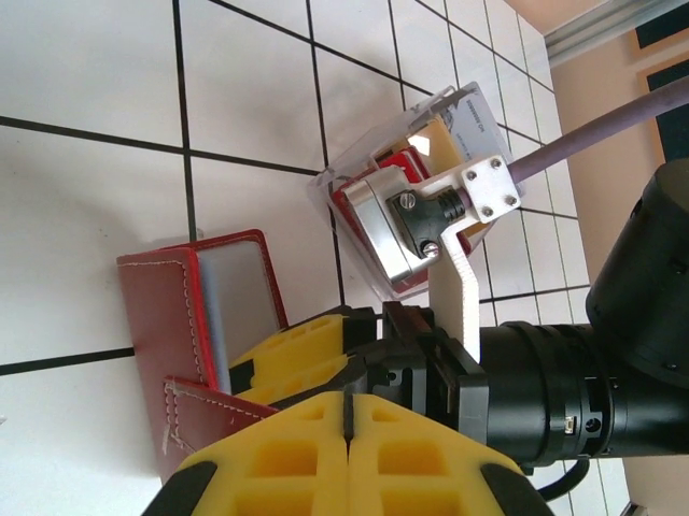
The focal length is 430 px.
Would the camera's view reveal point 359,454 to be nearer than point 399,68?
Yes

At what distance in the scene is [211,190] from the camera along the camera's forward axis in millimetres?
231

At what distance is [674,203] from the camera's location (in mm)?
127

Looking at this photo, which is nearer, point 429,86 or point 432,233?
point 432,233

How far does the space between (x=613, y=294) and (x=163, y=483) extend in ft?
0.651

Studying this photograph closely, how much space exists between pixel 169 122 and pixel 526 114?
494 mm

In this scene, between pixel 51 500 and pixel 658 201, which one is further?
pixel 51 500

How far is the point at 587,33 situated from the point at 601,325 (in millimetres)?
687

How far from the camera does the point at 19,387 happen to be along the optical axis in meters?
0.162

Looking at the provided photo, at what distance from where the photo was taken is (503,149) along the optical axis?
31.1 centimetres

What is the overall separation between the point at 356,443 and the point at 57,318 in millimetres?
159

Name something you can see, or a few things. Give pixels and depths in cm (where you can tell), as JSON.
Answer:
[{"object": "card holder", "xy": [162, 312], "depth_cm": 15.8}, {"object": "clear plastic box", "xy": [458, 125]}, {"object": "red card", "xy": [403, 167]}, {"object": "tan card", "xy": [435, 141], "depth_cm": 28.4}]

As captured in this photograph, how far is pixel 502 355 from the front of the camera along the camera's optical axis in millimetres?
168

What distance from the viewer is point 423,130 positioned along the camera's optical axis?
0.282 metres

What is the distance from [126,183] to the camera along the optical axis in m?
0.201

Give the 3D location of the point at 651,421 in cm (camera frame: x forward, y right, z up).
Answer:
(15.9, 11.7, -6.1)

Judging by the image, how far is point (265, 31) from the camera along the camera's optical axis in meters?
0.276

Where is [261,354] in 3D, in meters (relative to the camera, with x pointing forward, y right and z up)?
(0.197, -0.038, -0.043)
